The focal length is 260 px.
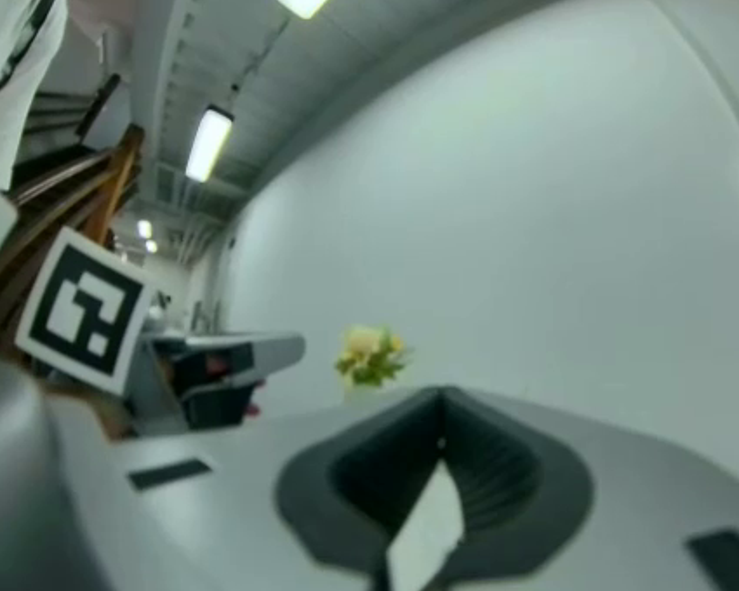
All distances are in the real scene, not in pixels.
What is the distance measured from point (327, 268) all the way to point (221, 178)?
9.569 ft

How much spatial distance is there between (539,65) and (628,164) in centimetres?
44.0

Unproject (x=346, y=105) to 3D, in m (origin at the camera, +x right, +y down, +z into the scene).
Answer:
(-0.194, -1.131, 1.371)

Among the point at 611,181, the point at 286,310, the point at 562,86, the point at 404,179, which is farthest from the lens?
the point at 286,310

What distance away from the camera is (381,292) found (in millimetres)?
826

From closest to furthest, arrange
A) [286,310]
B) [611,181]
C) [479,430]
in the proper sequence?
1. [479,430]
2. [611,181]
3. [286,310]

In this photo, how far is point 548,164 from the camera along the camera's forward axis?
0.449 m

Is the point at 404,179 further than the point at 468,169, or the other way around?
the point at 404,179

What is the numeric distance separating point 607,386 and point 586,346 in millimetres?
83

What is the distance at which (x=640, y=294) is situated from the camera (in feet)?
0.978

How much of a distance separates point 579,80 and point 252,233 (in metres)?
2.437

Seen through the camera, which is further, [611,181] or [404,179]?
[404,179]

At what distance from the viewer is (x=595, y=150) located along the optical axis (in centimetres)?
36.2

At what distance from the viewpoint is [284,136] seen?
2228 mm

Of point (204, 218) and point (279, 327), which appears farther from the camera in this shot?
point (204, 218)

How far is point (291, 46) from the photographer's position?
1277 millimetres

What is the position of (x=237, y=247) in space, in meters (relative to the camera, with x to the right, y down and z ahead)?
(-1.403, -0.465, 2.725)

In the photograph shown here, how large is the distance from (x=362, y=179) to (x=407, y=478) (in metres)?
1.085

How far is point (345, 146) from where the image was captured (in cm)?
123.3

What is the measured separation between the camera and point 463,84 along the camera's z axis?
2.242 ft

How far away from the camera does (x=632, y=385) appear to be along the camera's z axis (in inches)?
11.74

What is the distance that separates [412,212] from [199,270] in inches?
190.01

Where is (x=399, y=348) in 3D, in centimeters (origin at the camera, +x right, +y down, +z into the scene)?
(5.6, 10.5, 51.8)
